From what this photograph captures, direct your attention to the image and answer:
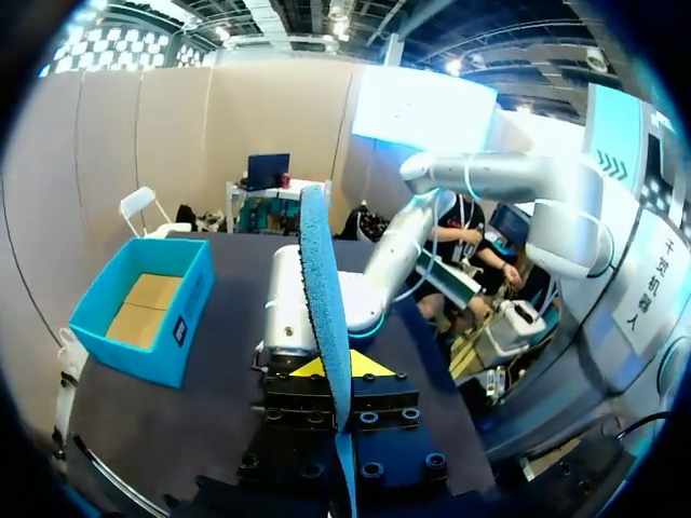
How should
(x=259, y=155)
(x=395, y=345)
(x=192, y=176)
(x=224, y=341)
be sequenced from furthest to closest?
1. (x=192, y=176)
2. (x=259, y=155)
3. (x=395, y=345)
4. (x=224, y=341)

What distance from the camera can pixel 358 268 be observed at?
0.829 m

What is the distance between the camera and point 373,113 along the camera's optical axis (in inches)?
58.05

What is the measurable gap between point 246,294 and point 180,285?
0.760ft

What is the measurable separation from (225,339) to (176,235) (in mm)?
604

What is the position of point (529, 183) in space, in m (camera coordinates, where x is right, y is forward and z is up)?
(0.302, 0.261, 0.130)

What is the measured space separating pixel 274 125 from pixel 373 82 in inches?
38.84

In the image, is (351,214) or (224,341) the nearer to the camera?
(224,341)

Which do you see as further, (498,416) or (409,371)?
(498,416)

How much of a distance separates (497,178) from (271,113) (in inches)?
82.68

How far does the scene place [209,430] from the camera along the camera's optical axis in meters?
0.289

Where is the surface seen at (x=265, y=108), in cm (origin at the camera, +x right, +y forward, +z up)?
(-73.3, 168.4, 146.2)

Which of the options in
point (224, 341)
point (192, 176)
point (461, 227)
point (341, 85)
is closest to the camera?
point (224, 341)

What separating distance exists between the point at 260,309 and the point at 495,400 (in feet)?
3.742

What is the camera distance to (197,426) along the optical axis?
0.284m

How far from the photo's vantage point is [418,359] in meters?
0.529

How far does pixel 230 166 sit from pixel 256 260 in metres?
1.818

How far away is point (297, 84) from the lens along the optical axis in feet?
5.098

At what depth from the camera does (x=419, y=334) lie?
605mm

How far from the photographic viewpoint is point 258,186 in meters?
1.482

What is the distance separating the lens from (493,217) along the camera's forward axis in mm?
2112

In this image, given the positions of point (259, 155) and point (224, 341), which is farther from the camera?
point (259, 155)

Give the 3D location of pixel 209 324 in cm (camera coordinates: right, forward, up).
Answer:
(-33.9, 49.6, -15.2)
